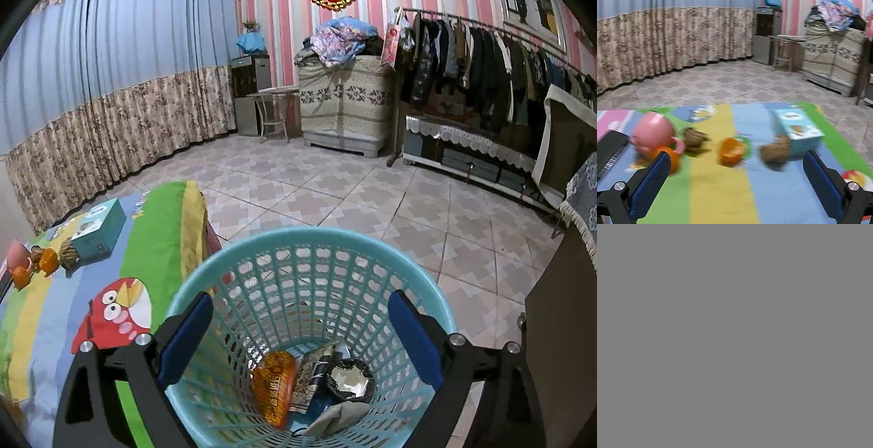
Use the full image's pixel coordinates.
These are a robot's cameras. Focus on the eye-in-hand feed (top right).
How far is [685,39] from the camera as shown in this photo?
214.7cm

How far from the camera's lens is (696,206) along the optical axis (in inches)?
8.06

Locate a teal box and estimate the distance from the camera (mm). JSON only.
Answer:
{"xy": [798, 130], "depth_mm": 292}

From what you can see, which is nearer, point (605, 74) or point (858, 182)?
point (858, 182)

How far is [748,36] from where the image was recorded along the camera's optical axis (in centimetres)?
274.9

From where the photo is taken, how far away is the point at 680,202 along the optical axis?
20.6 centimetres

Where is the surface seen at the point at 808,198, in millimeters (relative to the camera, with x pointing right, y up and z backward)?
(117, -138, -213)

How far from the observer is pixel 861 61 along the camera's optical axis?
1486 mm

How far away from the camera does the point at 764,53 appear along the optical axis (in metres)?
2.682

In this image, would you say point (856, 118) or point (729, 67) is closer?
point (856, 118)

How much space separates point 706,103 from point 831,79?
5.121 ft

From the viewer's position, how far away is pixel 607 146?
26.5cm

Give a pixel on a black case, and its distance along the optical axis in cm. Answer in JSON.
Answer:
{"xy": [602, 158], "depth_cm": 23.5}

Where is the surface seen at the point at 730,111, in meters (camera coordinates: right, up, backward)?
(-0.012, 0.001, -0.422)

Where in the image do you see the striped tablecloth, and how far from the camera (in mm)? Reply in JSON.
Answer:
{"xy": [720, 203], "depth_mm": 213}

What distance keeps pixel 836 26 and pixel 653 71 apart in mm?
2417

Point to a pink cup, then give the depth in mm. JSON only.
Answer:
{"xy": [653, 133], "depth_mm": 252}

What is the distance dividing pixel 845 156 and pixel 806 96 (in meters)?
1.540

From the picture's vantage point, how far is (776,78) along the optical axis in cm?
214.8

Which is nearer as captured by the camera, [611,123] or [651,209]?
[651,209]

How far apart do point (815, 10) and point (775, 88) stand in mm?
1266
